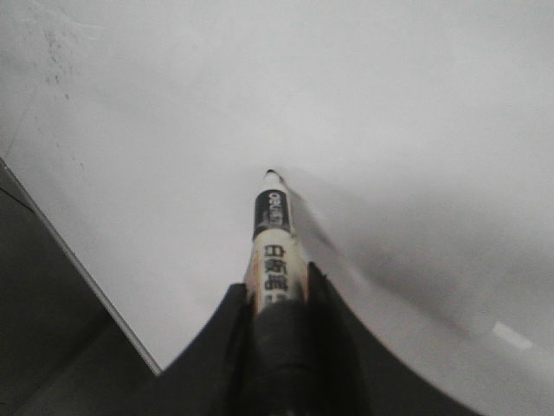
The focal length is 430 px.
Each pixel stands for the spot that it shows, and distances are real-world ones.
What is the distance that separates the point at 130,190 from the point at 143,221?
2.7 cm

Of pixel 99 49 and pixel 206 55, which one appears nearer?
pixel 206 55

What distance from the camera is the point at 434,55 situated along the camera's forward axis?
0.136 meters

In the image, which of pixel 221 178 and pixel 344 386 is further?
pixel 221 178

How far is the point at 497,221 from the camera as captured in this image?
135 millimetres

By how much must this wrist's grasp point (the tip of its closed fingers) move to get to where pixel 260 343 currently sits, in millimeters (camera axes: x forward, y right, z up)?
(-34, -6, 4)

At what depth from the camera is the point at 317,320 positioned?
0.093 m

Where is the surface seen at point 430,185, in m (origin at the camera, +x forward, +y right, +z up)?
(0.149, 0.054, 0.004)

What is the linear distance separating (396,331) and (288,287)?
9.6 cm

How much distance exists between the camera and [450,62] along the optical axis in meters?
0.133

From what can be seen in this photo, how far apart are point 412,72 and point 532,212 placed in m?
0.057

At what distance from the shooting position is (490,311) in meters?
0.146

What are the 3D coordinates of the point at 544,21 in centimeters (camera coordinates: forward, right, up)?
(11.2, 7.0, 4.6)

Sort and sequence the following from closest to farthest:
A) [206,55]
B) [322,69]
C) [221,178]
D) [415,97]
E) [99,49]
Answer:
1. [415,97]
2. [322,69]
3. [206,55]
4. [221,178]
5. [99,49]

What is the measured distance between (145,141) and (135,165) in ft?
0.102

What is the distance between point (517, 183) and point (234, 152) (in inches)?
5.49

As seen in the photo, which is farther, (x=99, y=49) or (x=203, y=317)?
(x=203, y=317)

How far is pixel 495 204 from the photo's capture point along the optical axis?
13.4 cm

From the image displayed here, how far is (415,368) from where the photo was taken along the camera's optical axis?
18.1 centimetres

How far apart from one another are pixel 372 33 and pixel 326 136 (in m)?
0.044

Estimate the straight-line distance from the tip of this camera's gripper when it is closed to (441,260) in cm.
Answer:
6.9

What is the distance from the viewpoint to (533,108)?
11.9 cm

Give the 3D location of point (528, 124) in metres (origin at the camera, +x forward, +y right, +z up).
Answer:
(0.120, 0.071, 0.021)

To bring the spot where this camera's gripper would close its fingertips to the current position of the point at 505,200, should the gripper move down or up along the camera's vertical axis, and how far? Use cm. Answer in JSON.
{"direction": "up", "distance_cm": 3.1}

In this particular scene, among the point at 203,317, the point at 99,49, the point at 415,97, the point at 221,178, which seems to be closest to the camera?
the point at 415,97

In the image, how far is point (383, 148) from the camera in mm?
159

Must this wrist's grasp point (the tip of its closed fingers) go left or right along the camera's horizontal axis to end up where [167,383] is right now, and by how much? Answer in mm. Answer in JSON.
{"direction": "left", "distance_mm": 20}
